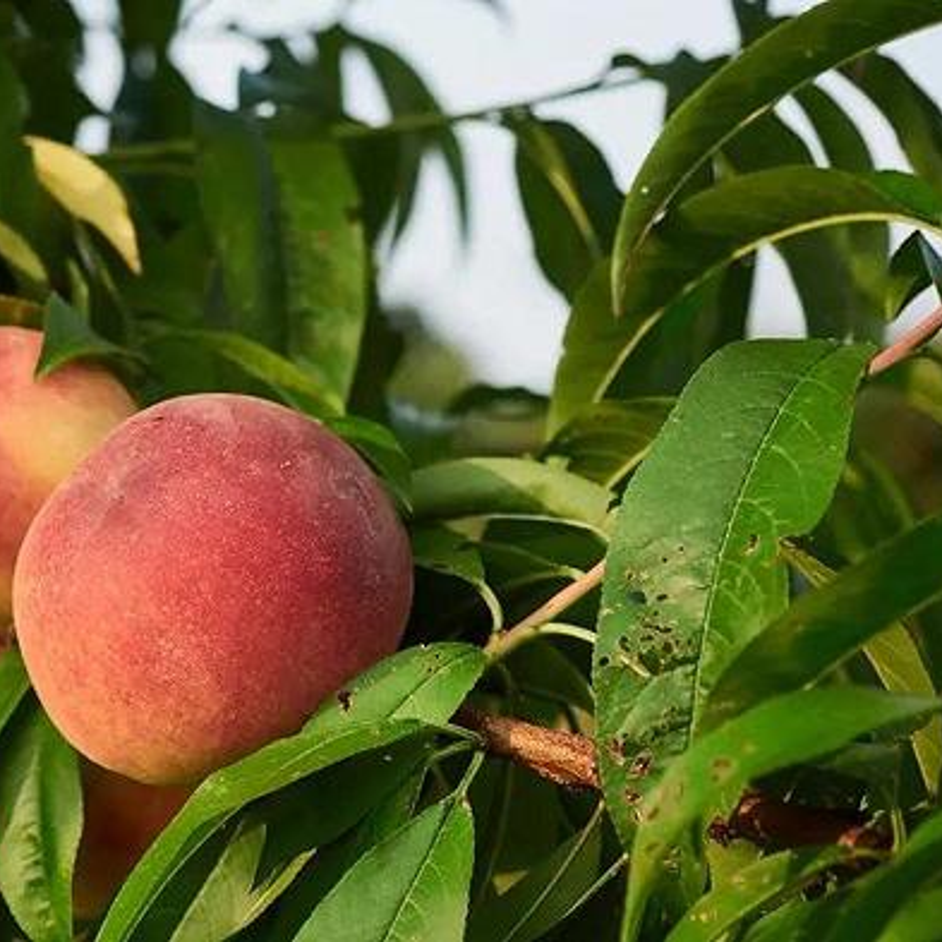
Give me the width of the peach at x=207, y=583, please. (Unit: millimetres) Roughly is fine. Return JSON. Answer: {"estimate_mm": 75}
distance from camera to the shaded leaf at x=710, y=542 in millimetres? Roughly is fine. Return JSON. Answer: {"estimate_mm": 521}
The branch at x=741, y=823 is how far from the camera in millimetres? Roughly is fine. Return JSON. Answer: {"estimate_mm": 533}
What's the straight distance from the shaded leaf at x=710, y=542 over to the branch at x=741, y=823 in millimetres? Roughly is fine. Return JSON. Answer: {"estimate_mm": 50}
